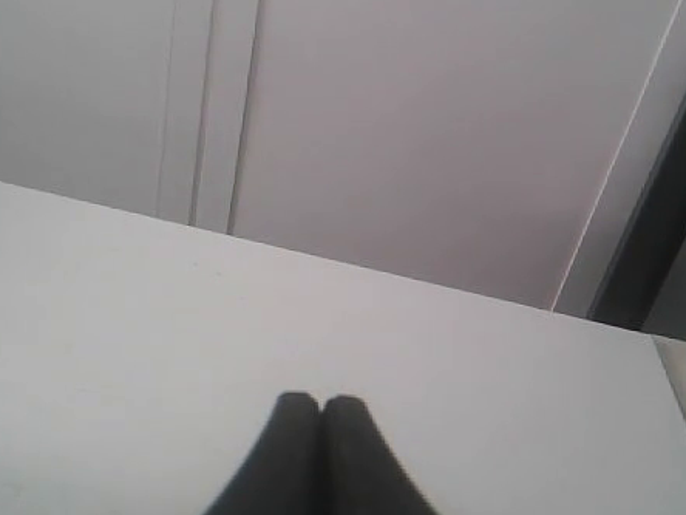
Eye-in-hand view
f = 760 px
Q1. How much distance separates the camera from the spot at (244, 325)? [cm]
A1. Close to 63.9 centimetres.

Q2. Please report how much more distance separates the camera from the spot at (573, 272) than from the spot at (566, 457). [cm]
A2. Close to 50.3 centimetres.

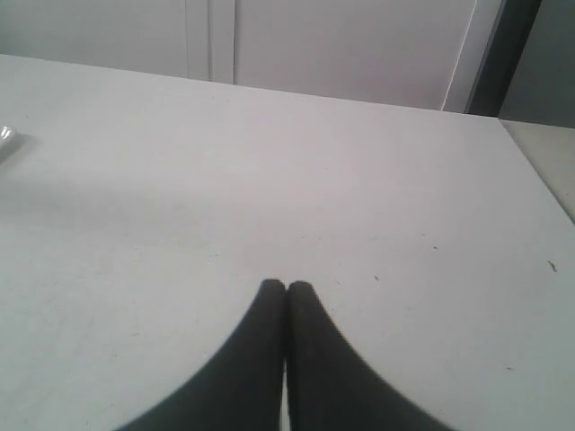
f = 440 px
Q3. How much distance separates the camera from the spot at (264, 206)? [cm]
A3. Close to 44.5 centimetres.

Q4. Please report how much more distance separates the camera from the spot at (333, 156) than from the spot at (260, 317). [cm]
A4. Close to 44.7 centimetres.

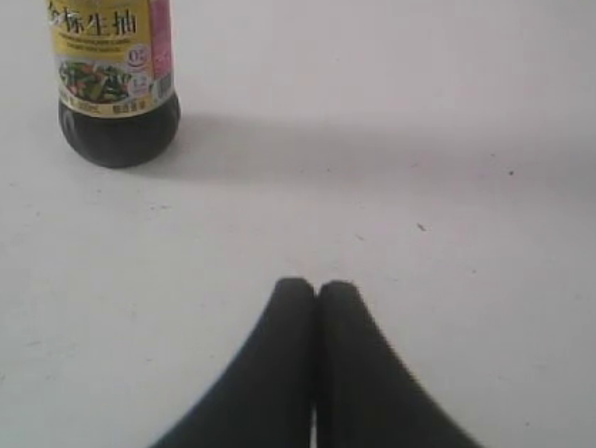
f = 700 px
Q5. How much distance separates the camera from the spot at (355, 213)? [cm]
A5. Close to 37.8 centimetres.

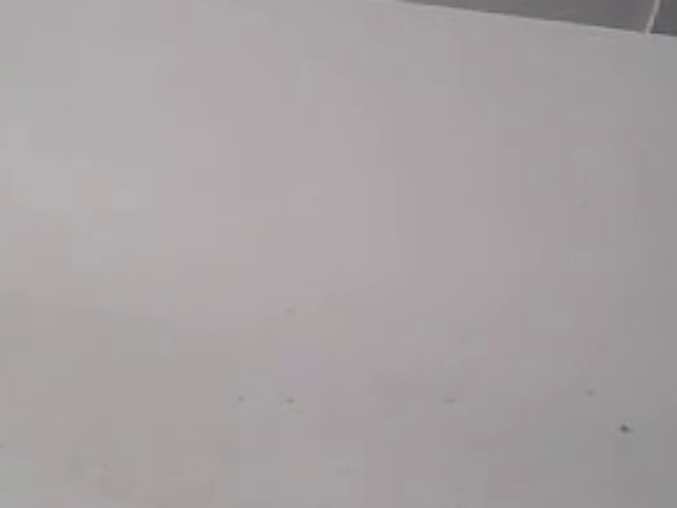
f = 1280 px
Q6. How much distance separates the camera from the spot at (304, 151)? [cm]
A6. Close to 55.2 centimetres.

